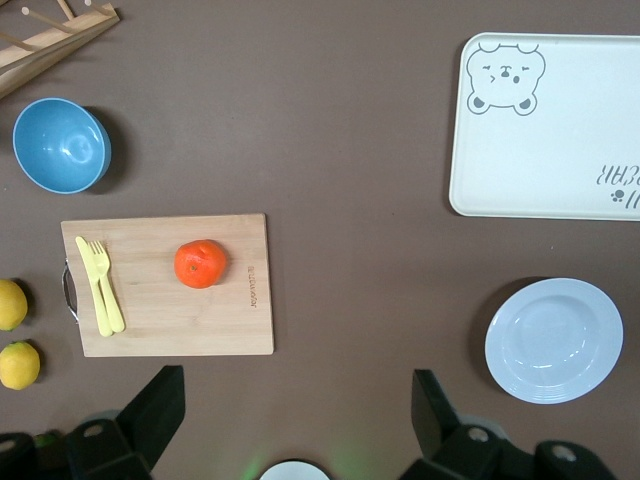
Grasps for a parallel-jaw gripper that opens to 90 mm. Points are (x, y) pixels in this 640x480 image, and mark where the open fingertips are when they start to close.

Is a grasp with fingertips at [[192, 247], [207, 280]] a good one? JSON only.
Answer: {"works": false, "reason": "too_narrow"}

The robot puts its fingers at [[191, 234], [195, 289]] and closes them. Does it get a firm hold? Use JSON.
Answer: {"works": true}

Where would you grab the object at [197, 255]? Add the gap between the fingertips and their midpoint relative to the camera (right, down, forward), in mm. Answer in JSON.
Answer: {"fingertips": [[183, 239], [220, 284]], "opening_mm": 90, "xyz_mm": [-187, 27, 599]}

